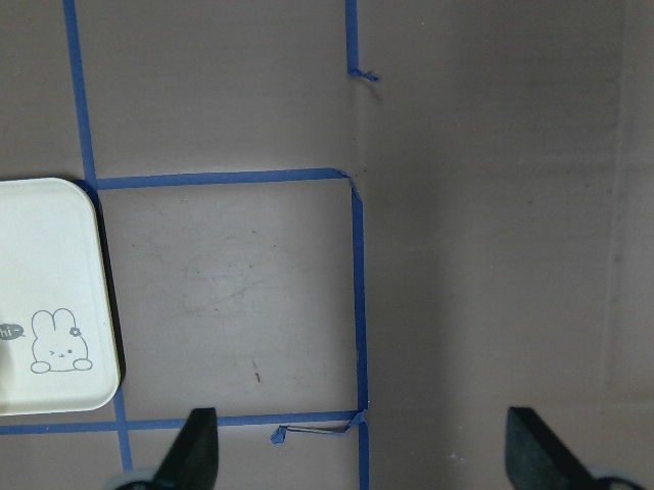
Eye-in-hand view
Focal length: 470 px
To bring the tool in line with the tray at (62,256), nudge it left.
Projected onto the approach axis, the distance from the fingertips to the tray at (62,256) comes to 0.28 metres.
